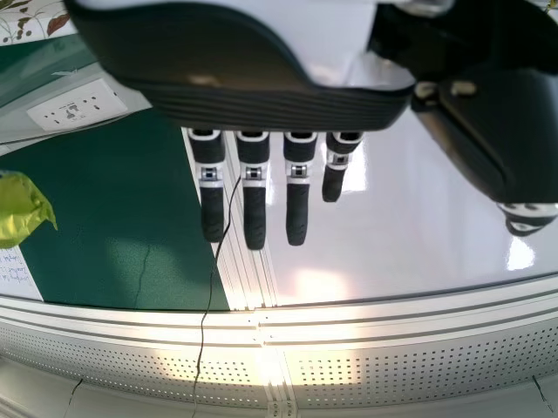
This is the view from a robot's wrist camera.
Question: How far away from the viewer does the surface at (x=470, y=295) sit?
Answer: 58.8 centimeters

Question: What distance separates the surface at (x=402, y=259) from the camera?
Answer: 58.1 centimeters

Question: is the surface at (x=18, y=317) behind the surface at (x=232, y=300) depth-wise
Answer: yes

Question: Quick one: the surface at (x=357, y=303) nearer the lens than the surface at (x=59, y=115)?
Answer: no

Question: Can you tell how far the surface at (x=464, y=194) is from the camera?
Answer: 51.8 centimeters

